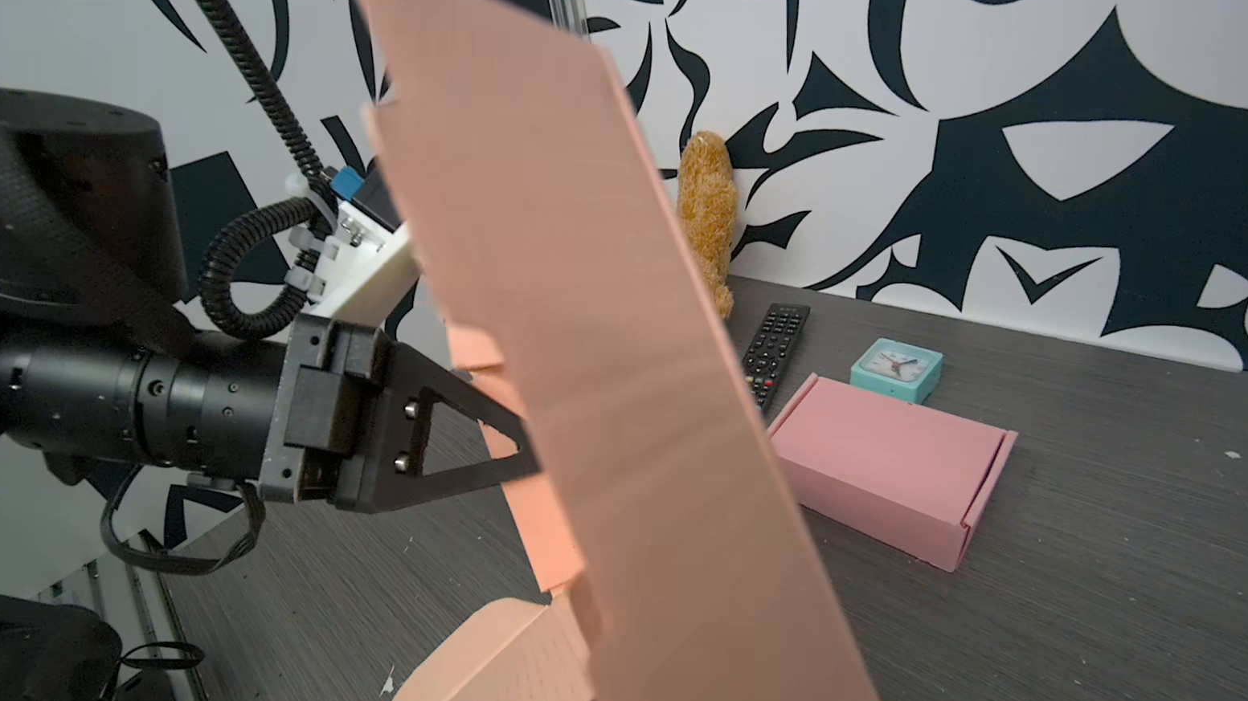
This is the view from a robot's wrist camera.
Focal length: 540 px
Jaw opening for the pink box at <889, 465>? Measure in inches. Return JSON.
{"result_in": 4.2}
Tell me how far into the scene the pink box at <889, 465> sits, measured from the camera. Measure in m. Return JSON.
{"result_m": 0.390}
